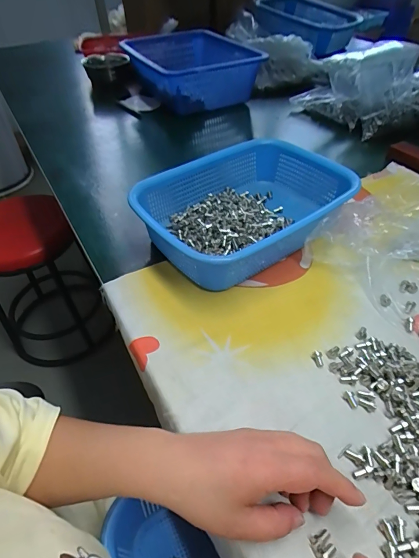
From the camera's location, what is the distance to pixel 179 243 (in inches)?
15.75

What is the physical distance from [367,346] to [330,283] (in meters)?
0.095

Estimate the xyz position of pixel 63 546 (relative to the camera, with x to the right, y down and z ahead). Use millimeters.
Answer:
(-96, 177, 231)

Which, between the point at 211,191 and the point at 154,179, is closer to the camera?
the point at 154,179

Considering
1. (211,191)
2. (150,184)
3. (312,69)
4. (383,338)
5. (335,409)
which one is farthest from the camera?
(312,69)

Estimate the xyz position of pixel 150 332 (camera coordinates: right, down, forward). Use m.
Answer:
(-0.066, 0.060, 0.392)

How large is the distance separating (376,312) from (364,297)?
23 millimetres

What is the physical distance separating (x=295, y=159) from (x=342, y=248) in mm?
168

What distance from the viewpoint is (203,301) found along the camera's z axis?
0.427 metres

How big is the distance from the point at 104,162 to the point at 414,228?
1.844 feet

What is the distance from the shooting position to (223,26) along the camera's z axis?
117.6cm

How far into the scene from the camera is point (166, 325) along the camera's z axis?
39.8 centimetres

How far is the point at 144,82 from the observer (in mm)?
943

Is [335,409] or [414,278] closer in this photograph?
[335,409]

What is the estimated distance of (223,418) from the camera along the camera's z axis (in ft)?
1.052

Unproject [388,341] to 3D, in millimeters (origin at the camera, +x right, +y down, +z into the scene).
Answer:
(189, 67, 371)

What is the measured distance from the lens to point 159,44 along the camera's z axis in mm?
954

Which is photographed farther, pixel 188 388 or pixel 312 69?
pixel 312 69

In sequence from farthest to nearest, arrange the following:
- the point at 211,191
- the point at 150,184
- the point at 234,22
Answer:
the point at 234,22
the point at 211,191
the point at 150,184

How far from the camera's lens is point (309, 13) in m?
1.224

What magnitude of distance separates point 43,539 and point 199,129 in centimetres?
80.0

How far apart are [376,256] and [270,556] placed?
350 millimetres

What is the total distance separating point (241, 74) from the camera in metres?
0.765
